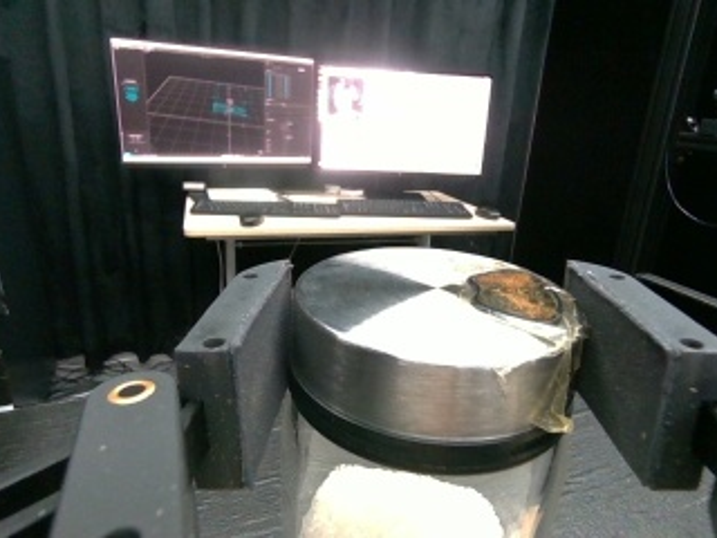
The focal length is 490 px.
- Estimate the camera's range to pixel (x=570, y=113). In meters, please. A rough figure will do.
- 1.4 m from the camera.
- Let me know the depth of pixel (x=202, y=61). In meters, please. A rough figure will do.
- Pixel (x=202, y=61) sits about 1.7 m away.
- Compare the depth of the round metal lid at (x=408, y=326) and pixel (x=79, y=28). Which is farther?
- That would be pixel (x=79, y=28).
- Tell me how far into the scene pixel (x=471, y=117) sits, measured from the camera. In meters, please. A rough figure will do.
- Maybe 1.9 m.
